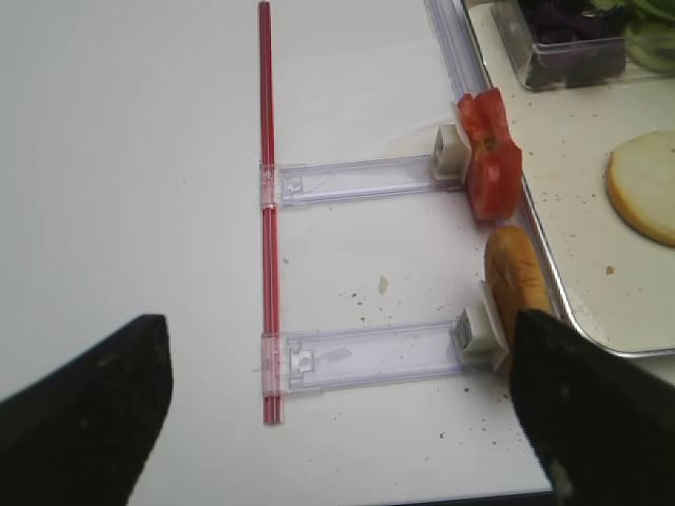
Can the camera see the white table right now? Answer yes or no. Yes.
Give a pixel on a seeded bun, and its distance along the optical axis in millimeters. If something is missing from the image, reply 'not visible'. not visible
